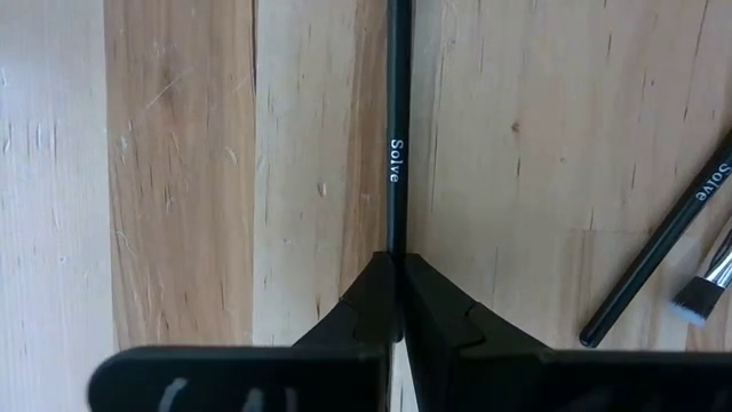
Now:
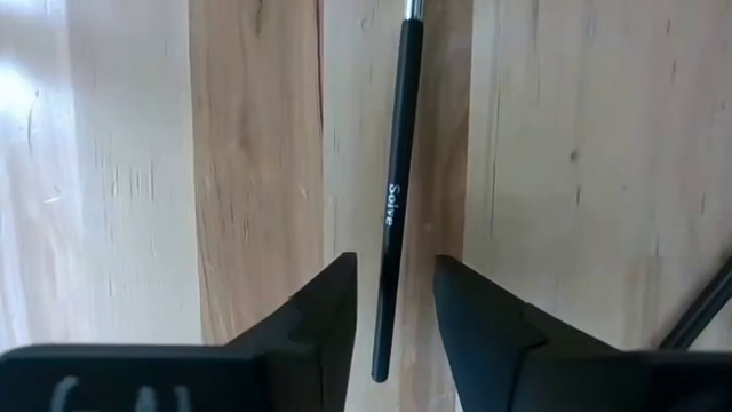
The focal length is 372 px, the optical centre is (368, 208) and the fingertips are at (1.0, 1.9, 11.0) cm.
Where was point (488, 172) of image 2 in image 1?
[430, 143]
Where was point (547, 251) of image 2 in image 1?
[488, 226]
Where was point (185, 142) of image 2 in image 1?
[97, 94]
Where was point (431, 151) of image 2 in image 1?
[373, 113]
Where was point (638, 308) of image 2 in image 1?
[573, 282]
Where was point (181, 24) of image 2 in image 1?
out of view
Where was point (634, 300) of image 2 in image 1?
[569, 274]
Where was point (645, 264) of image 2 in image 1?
[580, 238]
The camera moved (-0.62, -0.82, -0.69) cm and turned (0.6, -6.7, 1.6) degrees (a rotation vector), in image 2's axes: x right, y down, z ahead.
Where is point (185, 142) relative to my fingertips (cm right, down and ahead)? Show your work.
In image 1: (97, 94)
Lens distortion: small
With the camera's turn undone = (97, 94) rotated by (-0.6, 6.7, -1.6) degrees = (157, 113)
Shift in y = 113 − 142 = -29 px
Pixels from centre = 113 − 208 = -95 px
Depth = (focal length × move down − pixels from centre × move ahead) / shift = (372 × (-0.82) − (-95) × (-0.69)) / (-29) = (-305.04 − 65.55) / (-29) = -370.59 / (-29) = 12.8 cm
Right of the camera = (x − centre x) × depth / focal length = (185 − 368) × 12.8 / 372 = -6.3 cm
Down from the camera = (y − centre y) × depth / focal length = (142 − 208) × 12.8 / 372 = -2.3 cm
From the fingertips = (right, down, depth) − fingertips = (-6.3, -2.3, 12.8) − (1.0, 1.9, 11.0) = (-7.3, -4.2, 1.8) cm
Between the fingers? no
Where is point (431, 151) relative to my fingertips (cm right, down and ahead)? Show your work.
In image 1: (373, 113)
Lens distortion: small
With the camera's turn undone = (373, 113) rotated by (-0.6, 6.7, -1.6) degrees = (414, 116)
Shift in y = 116 − 151 = -35 px
Pixels from centre = 116 − 208 = -92 px
Depth = (focal length × move down − pixels from centre × move ahead) / shift = (372 × (-0.82) − (-92) × (-0.69)) / (-35) = (-305.04 − 63.48) / (-35) = -368.52 / (-35) = 10.5 cm
Right of the camera = (x − centre x) × depth / focal length = (431 − 368) × 10.5 / 372 = 1.8 cm
Down from the camera = (y − centre y) × depth / focal length = (151 − 208) × 10.5 / 372 = -1.6 cm
From the fingertips = (right, down, depth) − fingertips = (1.8, -1.6, 10.5) − (1.0, 1.9, 11.0) = (0.8, -3.5, -0.5) cm
Between the fingers? no
